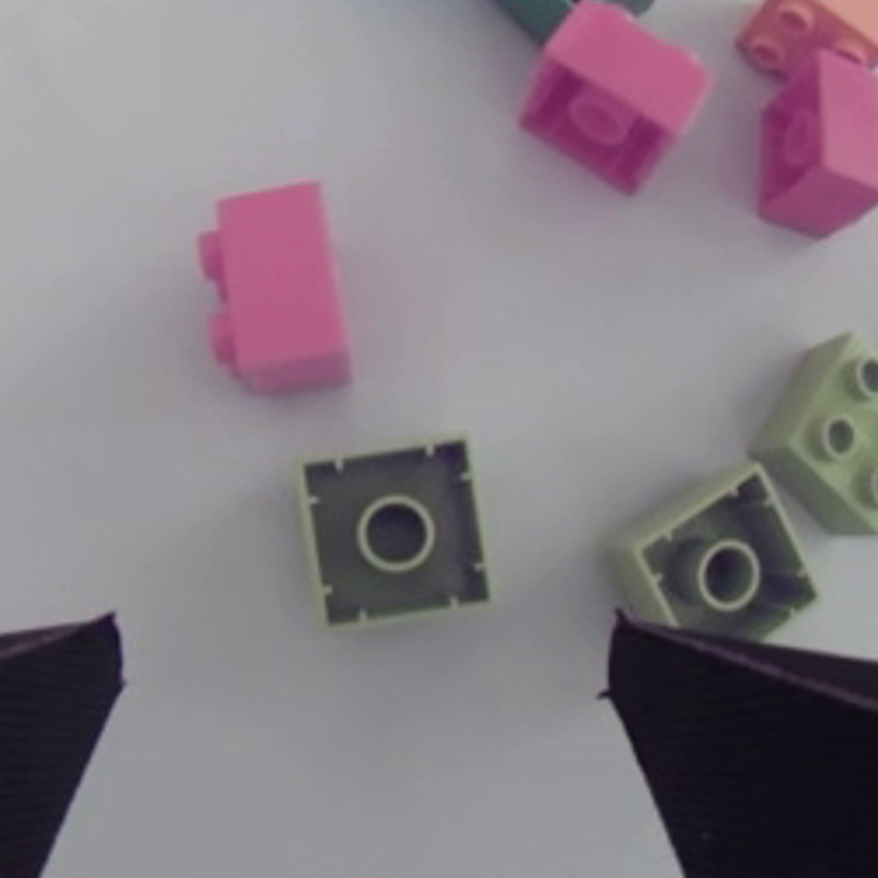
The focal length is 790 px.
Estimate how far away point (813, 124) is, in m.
0.141
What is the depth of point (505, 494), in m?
0.159
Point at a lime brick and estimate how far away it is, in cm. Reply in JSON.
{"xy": [397, 529], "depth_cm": 14.2}
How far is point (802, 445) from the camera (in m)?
0.141
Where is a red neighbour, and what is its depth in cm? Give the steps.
Pixel: (281, 281)
Opposite edges: (217, 299), (338, 282)
Size in the image = √((338 − 217)² + (299 − 282)²) = 122 px
True size ≈ 2.1 cm
Depth = focal length × true size ÷ size in the image = 790 × 2.1 ÷ 122 = 13.6 cm
